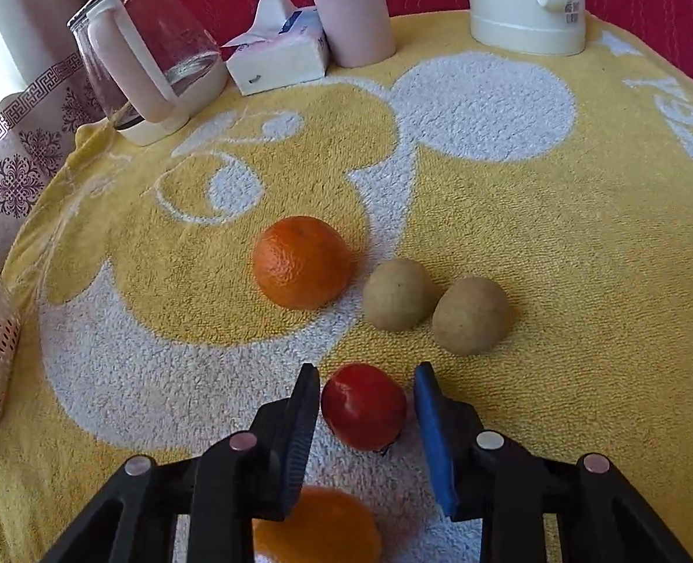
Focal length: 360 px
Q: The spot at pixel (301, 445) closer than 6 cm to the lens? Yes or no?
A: No
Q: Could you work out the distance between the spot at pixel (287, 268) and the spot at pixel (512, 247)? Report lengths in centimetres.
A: Roughly 9.5 cm
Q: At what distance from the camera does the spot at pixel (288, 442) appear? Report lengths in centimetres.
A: Roughly 8.1 cm
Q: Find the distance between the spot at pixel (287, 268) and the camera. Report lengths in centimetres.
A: Roughly 13.4 cm
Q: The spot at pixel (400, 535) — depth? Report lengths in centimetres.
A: Roughly 9.5 cm
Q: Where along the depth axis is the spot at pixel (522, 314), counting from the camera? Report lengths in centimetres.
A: Roughly 12.6 cm
